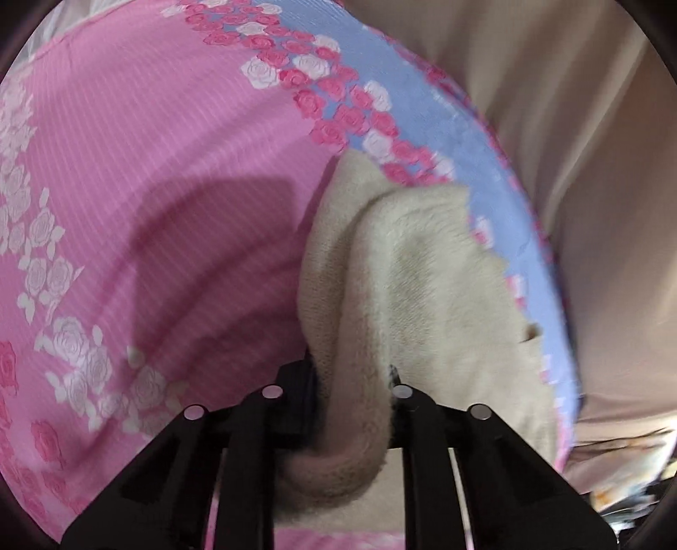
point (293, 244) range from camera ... 5.3 inches
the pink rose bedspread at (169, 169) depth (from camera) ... 4.3 inches
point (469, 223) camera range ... 8.9 inches
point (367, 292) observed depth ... 4.1 inches
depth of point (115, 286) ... 3.4 inches
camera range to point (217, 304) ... 4.3 inches
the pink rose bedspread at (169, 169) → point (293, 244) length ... 3.2 inches
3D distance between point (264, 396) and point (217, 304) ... 2.1 inches
